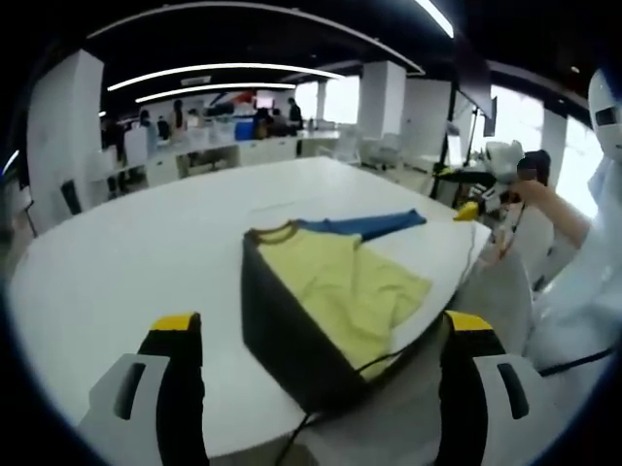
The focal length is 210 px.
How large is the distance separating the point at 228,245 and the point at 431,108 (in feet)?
17.482

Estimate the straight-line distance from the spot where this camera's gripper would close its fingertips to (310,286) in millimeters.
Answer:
262

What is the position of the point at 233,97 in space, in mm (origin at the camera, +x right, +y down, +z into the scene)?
(-2838, -4319, 5454)

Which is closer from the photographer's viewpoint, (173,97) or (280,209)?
(280,209)

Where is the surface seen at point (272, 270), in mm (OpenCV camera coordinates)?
(-94, 88, 406)

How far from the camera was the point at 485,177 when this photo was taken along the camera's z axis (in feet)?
1.004

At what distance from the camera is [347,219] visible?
62.7 cm

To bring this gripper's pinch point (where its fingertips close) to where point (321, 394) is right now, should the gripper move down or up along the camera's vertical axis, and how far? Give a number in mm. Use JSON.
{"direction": "down", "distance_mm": 163}

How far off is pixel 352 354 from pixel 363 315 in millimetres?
79

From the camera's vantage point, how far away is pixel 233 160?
2.499 metres

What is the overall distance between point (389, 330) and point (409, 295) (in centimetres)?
11.1

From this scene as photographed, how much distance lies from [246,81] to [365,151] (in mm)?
5035

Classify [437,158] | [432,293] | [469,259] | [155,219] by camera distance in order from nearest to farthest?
1. [432,293]
2. [469,259]
3. [155,219]
4. [437,158]

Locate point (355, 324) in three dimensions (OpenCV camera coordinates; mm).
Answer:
(58, 156, 302)

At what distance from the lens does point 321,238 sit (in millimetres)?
526

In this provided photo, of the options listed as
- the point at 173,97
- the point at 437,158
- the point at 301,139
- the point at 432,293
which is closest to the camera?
the point at 432,293

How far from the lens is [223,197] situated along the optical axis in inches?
28.84

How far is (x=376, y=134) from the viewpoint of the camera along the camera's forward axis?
4181 mm

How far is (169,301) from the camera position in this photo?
0.302 metres

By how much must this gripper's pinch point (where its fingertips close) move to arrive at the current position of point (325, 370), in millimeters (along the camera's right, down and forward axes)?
(11, 143, 106)

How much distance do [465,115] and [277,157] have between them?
418.2 centimetres

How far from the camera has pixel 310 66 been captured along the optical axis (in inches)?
184.64

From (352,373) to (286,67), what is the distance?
6.191 m

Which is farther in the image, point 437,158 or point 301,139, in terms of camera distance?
point 301,139

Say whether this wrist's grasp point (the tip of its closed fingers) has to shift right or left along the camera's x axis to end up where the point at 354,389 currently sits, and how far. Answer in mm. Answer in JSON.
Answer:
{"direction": "right", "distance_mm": 49}

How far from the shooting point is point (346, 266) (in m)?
0.433

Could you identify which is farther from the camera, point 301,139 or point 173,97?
point 173,97
